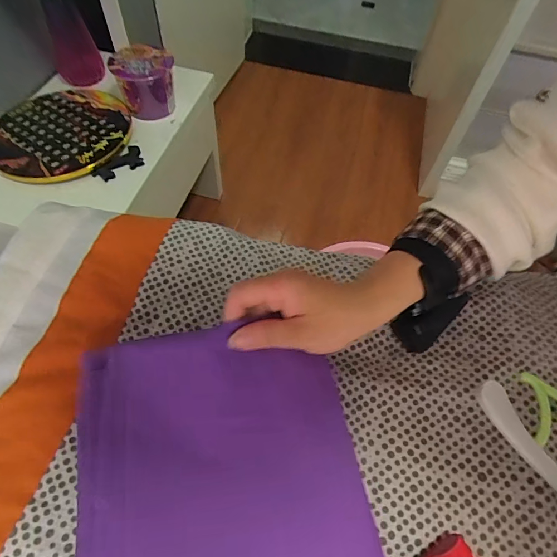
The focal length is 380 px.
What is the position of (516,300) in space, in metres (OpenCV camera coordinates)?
(0.230, 0.021, 0.371)

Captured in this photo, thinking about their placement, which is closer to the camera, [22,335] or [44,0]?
[22,335]

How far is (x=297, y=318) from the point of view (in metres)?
0.271

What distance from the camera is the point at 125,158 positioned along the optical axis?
78.8 cm

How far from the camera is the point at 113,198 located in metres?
0.785

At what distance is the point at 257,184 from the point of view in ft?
4.586

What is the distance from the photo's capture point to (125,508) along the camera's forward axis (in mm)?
240

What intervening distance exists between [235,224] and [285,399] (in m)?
1.182

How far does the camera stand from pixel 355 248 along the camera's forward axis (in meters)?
1.035

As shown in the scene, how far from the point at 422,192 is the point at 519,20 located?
0.541 m

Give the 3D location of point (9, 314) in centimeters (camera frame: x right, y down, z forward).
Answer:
(-24.8, 3.4, 35.4)

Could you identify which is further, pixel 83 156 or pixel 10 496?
pixel 83 156

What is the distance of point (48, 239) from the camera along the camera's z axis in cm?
39.7

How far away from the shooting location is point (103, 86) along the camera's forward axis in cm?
89.4

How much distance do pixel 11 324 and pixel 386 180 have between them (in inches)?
58.68

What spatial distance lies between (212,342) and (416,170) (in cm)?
157.0

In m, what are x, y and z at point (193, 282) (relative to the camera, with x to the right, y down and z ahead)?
(-0.083, 0.004, 0.374)

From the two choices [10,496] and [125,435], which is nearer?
[125,435]

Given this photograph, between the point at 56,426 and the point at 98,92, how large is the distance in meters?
0.822

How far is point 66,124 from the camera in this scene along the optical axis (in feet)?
2.670

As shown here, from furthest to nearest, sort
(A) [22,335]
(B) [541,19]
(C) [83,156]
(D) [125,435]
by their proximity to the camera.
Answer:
(B) [541,19] → (C) [83,156] → (A) [22,335] → (D) [125,435]

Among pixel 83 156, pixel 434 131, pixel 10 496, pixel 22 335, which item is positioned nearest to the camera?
pixel 10 496

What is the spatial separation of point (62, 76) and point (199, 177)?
44.6 centimetres
